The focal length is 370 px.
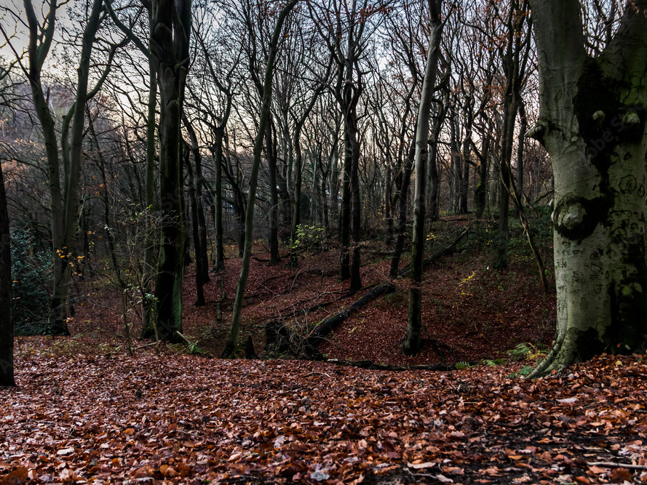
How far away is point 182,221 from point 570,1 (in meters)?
9.24

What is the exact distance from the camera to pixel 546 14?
13.6ft

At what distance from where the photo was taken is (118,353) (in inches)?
330

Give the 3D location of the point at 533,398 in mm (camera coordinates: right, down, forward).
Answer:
(2008, 1495, 3553)

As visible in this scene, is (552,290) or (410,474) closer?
(410,474)

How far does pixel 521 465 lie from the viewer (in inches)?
91.7

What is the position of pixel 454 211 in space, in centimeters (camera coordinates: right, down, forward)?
(797, -191, 2259)

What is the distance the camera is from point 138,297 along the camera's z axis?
368 inches

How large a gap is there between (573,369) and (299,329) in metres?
6.94

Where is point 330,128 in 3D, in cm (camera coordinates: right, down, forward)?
(42, -749, 2415)

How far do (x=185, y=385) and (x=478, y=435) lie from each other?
4.62 m

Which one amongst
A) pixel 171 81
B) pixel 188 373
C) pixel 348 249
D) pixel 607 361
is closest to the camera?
pixel 607 361

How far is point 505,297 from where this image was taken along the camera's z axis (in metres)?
11.4

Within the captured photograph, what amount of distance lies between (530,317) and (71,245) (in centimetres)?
1391

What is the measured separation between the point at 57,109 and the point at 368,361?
72.9ft

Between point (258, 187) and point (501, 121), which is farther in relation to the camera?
point (258, 187)

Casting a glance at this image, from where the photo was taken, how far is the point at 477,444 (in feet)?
9.09

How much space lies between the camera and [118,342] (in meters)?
9.44

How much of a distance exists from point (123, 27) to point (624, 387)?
1216 cm

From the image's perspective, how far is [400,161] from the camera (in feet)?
57.9

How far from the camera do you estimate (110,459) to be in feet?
9.93

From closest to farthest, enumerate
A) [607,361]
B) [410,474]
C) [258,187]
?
[410,474], [607,361], [258,187]

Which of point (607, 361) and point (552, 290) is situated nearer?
point (607, 361)
